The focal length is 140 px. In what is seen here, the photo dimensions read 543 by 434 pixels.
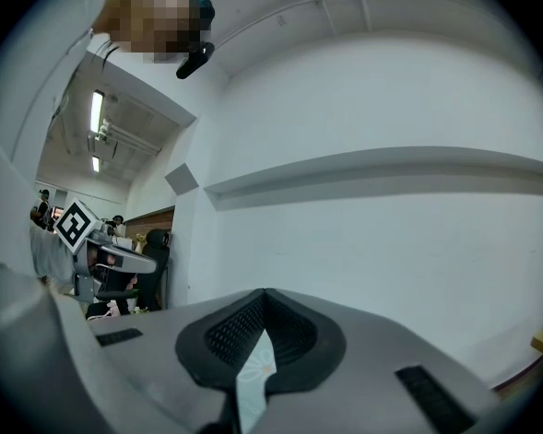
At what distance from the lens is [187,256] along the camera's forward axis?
851 millimetres

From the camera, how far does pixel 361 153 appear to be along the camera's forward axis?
501 mm

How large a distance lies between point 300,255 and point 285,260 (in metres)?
0.085

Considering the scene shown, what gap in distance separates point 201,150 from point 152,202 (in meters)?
1.425

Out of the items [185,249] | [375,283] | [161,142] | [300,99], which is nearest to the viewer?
[375,283]

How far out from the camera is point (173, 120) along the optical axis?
95.9cm

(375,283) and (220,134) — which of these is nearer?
(375,283)

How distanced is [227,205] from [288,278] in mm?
668

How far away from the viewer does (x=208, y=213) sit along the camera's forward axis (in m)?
0.998

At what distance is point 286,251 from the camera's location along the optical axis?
2.385 feet

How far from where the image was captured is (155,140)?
2.165 metres

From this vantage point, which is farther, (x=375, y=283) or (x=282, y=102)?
(x=282, y=102)

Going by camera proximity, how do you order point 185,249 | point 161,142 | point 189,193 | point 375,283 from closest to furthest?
point 375,283, point 185,249, point 189,193, point 161,142

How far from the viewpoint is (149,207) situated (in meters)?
1.691

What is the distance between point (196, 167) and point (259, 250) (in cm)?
74.9

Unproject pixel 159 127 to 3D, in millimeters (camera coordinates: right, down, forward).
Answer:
(-2105, -1697, 1912)

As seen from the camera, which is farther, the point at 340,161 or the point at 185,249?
the point at 185,249

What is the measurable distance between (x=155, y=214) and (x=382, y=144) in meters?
2.678

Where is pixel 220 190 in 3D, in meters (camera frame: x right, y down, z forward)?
(-0.379, -0.201, 0.994)

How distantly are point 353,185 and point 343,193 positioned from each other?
6.3 cm

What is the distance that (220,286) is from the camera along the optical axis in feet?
2.950

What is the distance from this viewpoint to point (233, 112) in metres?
0.996

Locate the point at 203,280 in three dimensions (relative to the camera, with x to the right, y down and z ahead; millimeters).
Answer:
(-493, 462, 895)
